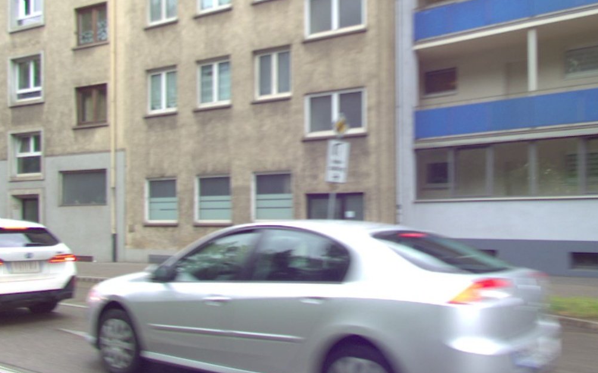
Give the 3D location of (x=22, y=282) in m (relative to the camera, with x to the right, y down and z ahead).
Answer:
(-3.85, 1.31, 8.58)

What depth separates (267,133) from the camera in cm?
1709

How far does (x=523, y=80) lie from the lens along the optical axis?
1567 cm

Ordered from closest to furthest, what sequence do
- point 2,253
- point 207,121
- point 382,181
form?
point 2,253
point 382,181
point 207,121

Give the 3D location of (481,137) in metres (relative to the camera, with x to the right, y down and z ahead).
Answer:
(4.63, -1.20, 14.82)

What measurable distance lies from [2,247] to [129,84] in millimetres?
12704

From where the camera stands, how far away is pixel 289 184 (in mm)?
16821

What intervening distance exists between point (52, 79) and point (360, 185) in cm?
1326

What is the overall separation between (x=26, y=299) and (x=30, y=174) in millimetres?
17413

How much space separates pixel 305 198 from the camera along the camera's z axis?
645 inches

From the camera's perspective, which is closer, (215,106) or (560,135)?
(560,135)

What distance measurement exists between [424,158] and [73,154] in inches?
492

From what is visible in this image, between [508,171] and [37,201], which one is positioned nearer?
[508,171]

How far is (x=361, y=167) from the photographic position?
50.3 ft

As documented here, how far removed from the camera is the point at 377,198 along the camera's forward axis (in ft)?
49.5

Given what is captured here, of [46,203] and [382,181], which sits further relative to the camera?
[46,203]

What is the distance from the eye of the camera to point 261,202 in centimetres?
1730

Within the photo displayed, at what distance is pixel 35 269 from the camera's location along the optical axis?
8.79 metres

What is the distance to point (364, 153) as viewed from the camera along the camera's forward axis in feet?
50.2

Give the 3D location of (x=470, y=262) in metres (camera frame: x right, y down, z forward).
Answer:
(1.19, 0.51, 4.02)

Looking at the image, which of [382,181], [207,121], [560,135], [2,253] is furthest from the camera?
[207,121]

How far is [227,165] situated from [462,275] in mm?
14560

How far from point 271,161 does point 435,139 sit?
4.61 meters
